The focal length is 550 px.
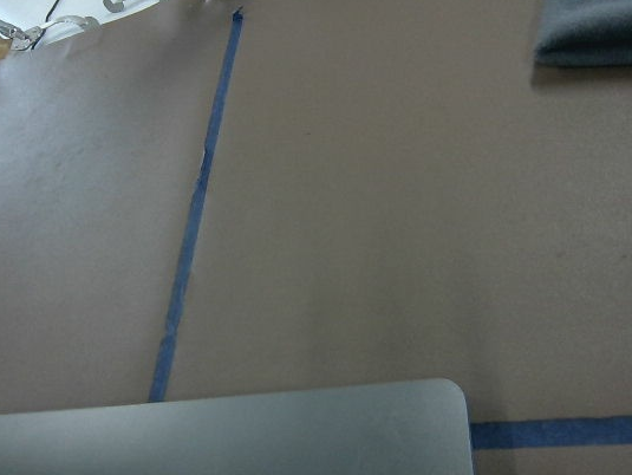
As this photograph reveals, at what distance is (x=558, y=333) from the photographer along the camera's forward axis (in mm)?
224

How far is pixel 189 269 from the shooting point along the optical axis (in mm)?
326

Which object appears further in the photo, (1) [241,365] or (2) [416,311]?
(1) [241,365]

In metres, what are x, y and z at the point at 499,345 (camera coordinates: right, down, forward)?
(0.078, 0.046, 0.231)

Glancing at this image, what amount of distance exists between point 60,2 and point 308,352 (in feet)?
2.833

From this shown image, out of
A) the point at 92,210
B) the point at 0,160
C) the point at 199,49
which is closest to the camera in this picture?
the point at 92,210

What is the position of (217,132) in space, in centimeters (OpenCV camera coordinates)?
(-6.9, -7.4, 38.5)

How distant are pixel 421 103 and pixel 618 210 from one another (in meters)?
0.129

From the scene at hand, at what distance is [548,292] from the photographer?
0.769 ft

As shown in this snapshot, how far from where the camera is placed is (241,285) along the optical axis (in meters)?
0.304

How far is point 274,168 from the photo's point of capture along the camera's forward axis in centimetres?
34.3

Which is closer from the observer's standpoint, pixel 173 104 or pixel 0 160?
pixel 173 104

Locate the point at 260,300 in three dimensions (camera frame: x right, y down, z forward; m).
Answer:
(-0.030, 0.034, 0.293)

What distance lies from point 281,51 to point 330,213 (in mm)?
165

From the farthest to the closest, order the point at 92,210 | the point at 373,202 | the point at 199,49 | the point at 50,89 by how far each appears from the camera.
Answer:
1. the point at 50,89
2. the point at 199,49
3. the point at 92,210
4. the point at 373,202

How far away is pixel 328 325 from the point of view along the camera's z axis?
0.269 meters

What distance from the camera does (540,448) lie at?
0.672ft

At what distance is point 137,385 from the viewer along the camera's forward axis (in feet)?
0.970

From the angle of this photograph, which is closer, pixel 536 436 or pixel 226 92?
pixel 536 436

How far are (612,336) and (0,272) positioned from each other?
1.277 ft

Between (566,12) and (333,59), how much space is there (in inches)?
5.97

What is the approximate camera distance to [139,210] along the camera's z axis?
373mm

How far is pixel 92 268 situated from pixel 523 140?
0.275 metres
